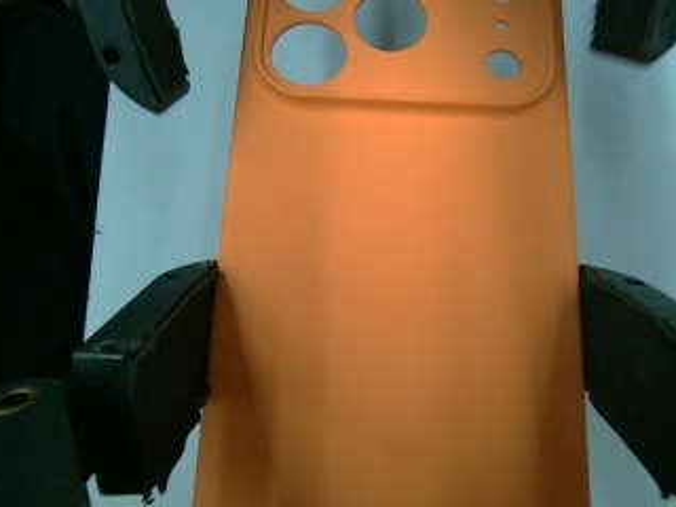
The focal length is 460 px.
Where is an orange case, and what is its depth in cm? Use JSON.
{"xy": [396, 398], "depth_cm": 7.9}
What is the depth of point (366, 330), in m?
0.08
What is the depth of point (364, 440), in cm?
7.7
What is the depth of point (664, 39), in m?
0.09
